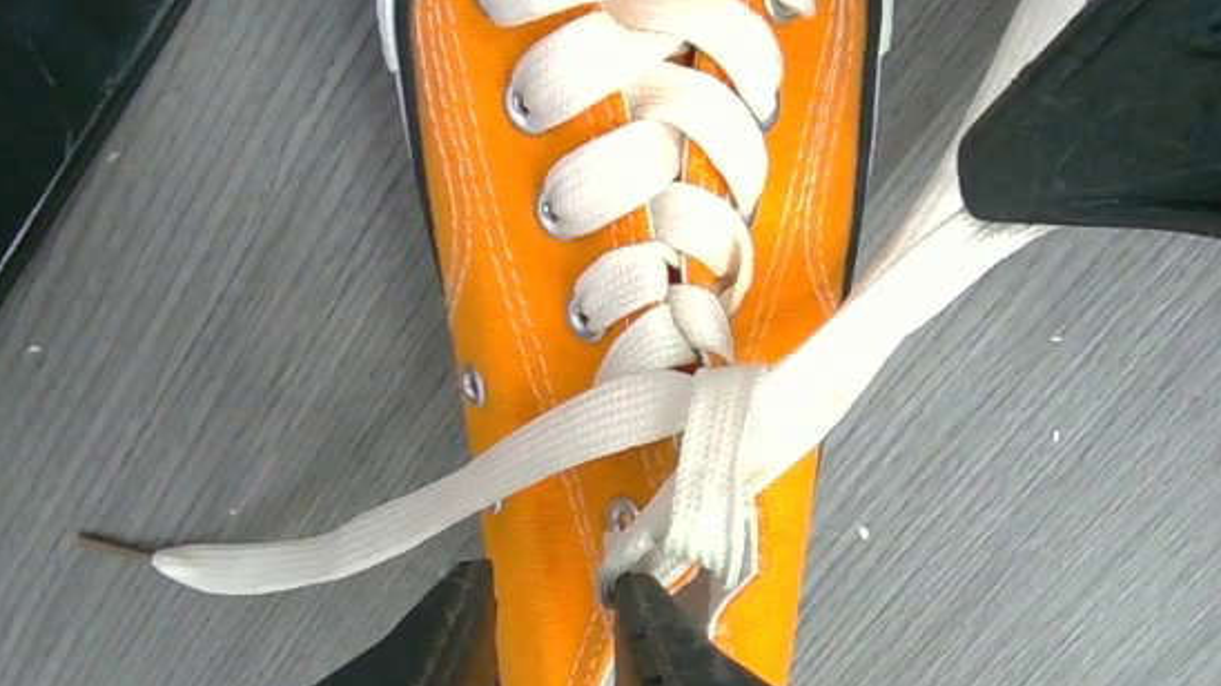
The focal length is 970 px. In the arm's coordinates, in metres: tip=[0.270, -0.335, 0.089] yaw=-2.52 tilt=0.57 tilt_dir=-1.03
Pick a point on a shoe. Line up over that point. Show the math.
Shoe: pixel (633, 65)
Spot straight below the gripper: (540, 540)
Offset right in the image ~ 0.013 m
Offset up in the image ~ 0.075 m
Image right, in the arm's axes = (cos(yaw), sin(yaw)) = (cos(-2.52), sin(-2.52)) = (-0.813, -0.582)
Image up, in the arm's axes = (-sin(yaw), cos(yaw)) = (0.582, -0.813)
Move = offset right * image right + offset up * image up = 0.013 * (-0.813, -0.582) + 0.075 * (0.582, -0.813) = (0.033, -0.069) m
New position = tip + move = (0.270, -0.335) + (0.033, -0.069) = (0.303, -0.404) m
Distance to move = sqrt(0.033**2 + (-0.069)**2) = 0.076 m
Lined up before moving (within 0.02 m)? 0.076 >= 0.02, so no
